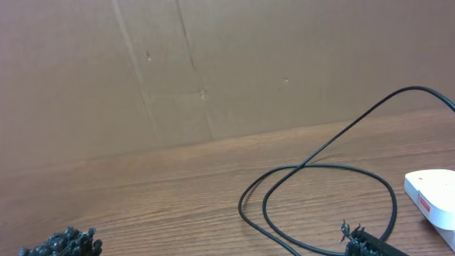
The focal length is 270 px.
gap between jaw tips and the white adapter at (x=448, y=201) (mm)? about 290 mm
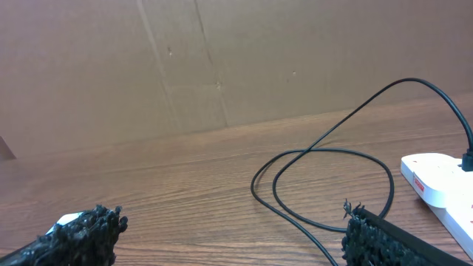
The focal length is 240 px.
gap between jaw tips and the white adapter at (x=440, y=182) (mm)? about 299 mm
